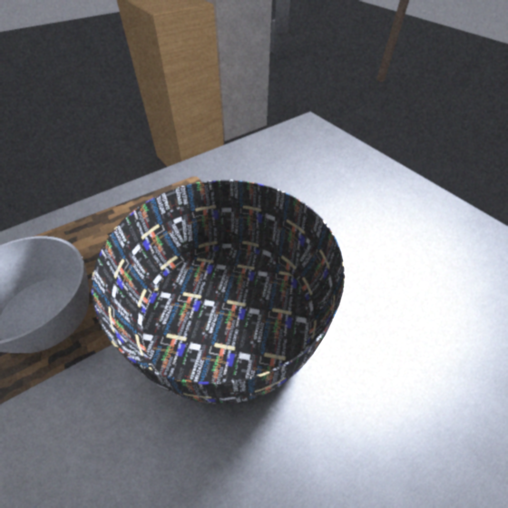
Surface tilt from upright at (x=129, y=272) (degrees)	7
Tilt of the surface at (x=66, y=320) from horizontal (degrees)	75
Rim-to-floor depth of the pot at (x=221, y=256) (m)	0.110
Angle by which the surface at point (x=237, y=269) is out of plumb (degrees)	90
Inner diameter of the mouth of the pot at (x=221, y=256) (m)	0.234
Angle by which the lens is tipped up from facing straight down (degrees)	39
